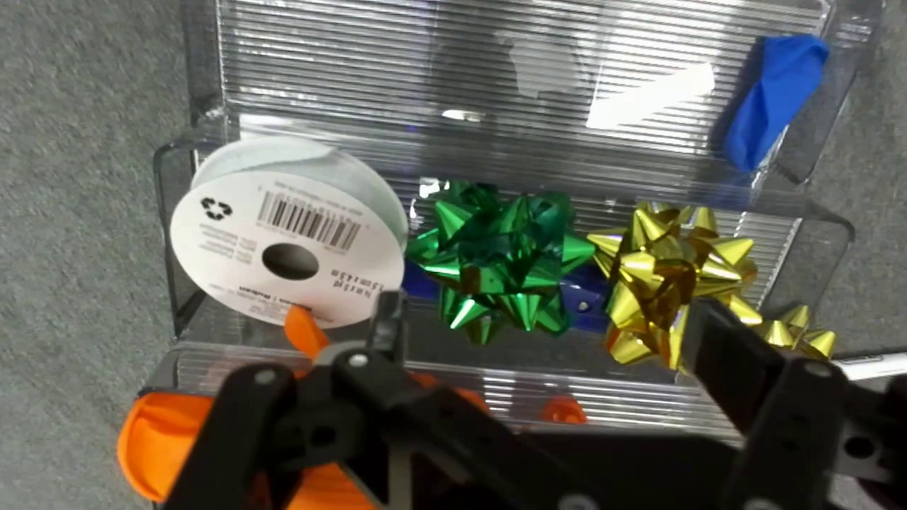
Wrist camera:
Suppose someone pokes the white spool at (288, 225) so it slides right in the picture; does it go toward the centre or away from the centre of the frame?
(1) away from the centre
(2) toward the centre
(2)
To centre the white spool, which direction would be productive to pan, left or right?
(1) left
(2) right
(1)
